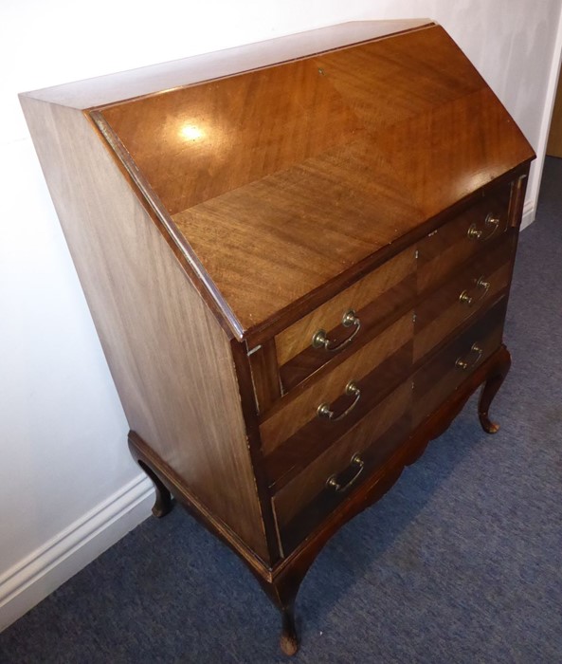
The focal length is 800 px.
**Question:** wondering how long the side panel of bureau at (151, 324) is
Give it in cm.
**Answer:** 73

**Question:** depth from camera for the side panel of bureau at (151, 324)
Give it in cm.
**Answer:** 118

